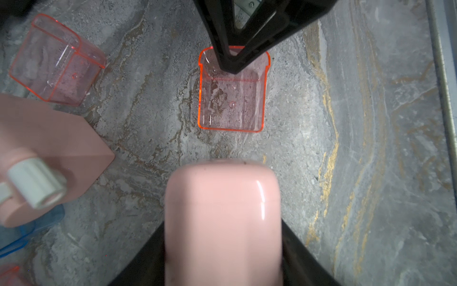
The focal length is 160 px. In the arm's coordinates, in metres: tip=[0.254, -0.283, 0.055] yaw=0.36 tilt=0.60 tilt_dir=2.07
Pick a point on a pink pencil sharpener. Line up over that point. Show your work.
Pink pencil sharpener: at (222, 193)
Where the gripper would land: (225, 225)
Gap right in the picture ≈ 0.002 m
Gap up in the picture ≈ 0.024 m
Picture right, in the arm's axes = (cos(yaw), sin(yaw)) = (cos(0.36), sin(0.36)) = (0.936, 0.352)
Picture up, in the arm's axes = (-sin(yaw), cos(yaw)) = (-0.352, 0.936)
Move = gap right × picture right + gap up × picture up = 0.002 × (0.936, 0.352) + 0.024 × (-0.352, 0.936) = (-0.007, 0.023) m
Goal = tip + move = (0.254, -0.283) + (-0.007, 0.023) = (0.247, -0.260) m
Distance to move = √((-0.007)² + 0.023²) = 0.024 m
Lined up already (within 0.02 m)? 0.024 ≥ 0.02, so no
